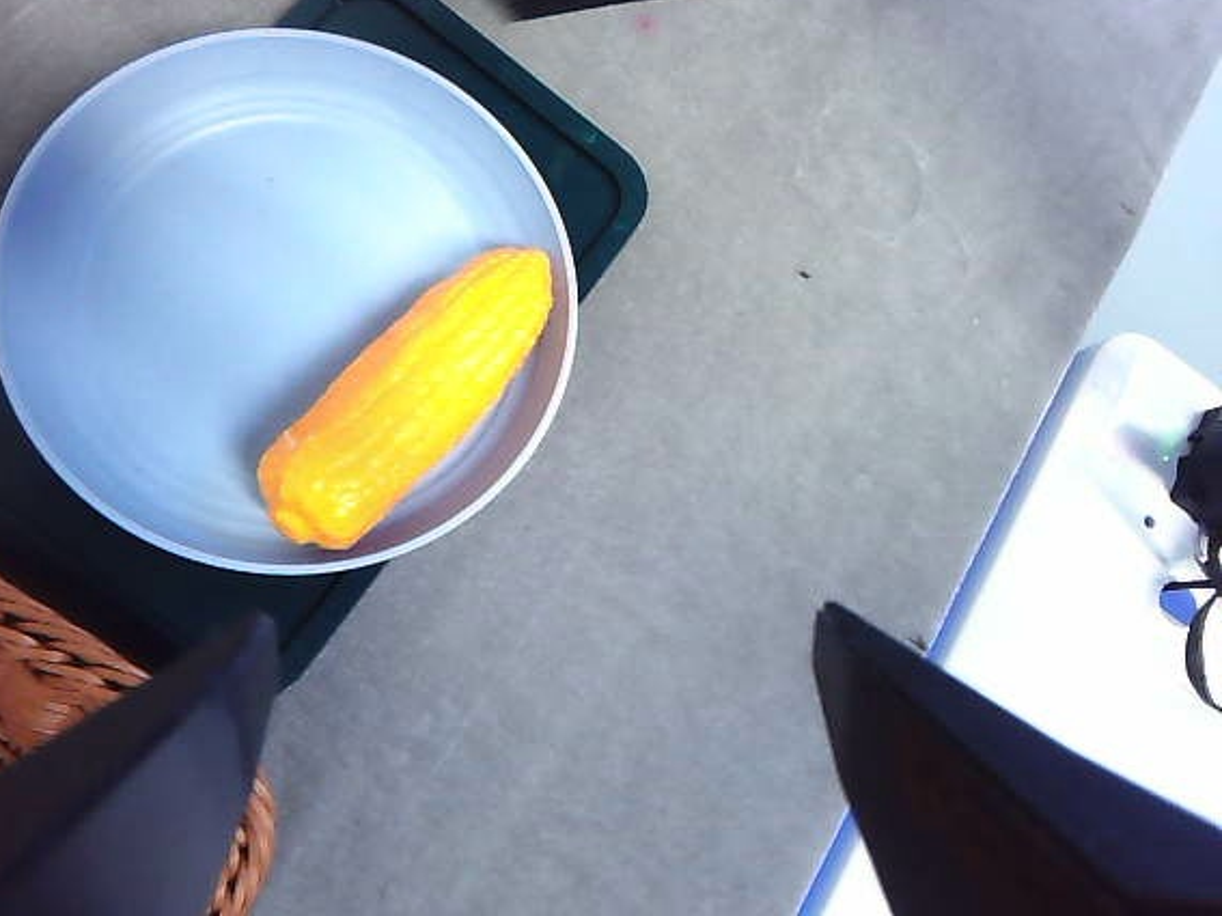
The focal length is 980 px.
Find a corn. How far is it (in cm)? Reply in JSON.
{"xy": [425, 382], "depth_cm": 33.6}
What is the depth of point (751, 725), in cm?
38.4
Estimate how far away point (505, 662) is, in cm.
36.8
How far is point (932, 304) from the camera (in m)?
0.452
